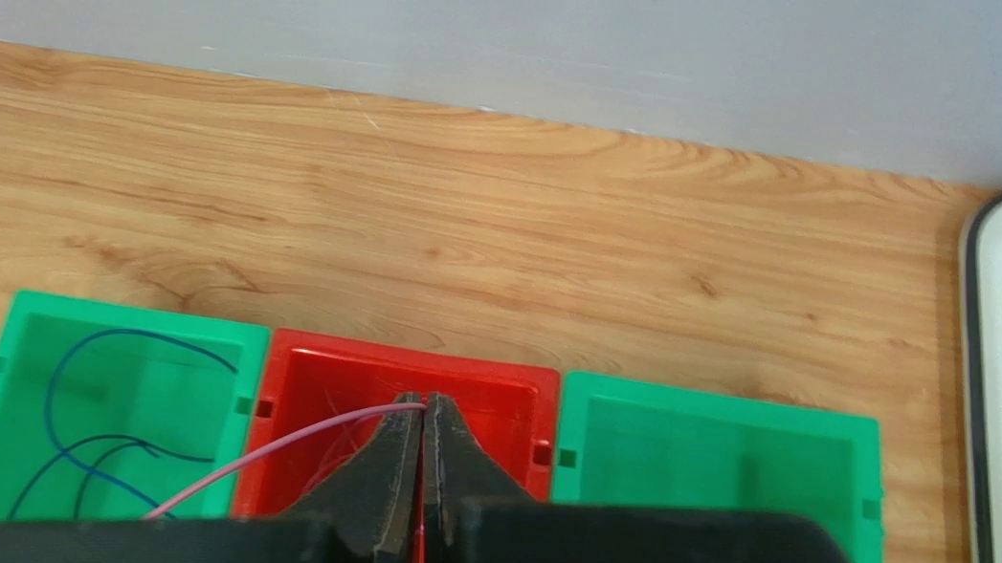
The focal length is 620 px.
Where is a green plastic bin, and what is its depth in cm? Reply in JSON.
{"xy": [660, 445], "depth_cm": 30.8}
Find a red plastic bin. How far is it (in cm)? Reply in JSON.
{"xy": [333, 376], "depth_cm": 27.4}
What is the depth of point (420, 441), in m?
0.111
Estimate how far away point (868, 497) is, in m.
0.226
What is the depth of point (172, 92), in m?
0.392
